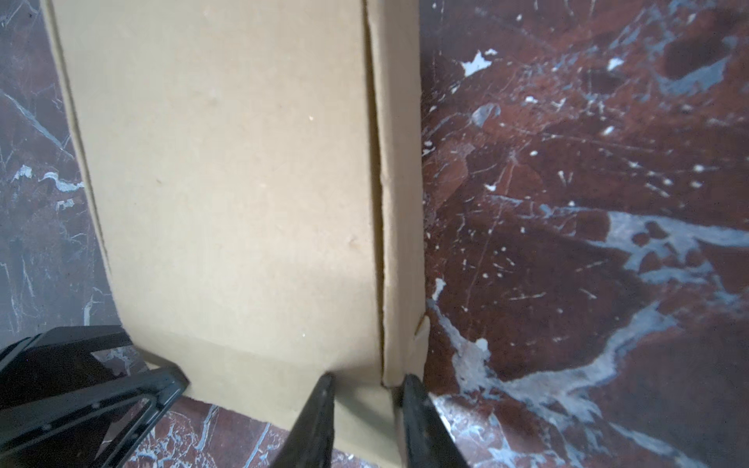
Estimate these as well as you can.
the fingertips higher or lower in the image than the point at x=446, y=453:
higher
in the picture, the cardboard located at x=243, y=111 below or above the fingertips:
above
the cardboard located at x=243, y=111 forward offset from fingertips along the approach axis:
0.027 meters
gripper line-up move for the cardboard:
0.036 meters to the left / 0.083 meters up
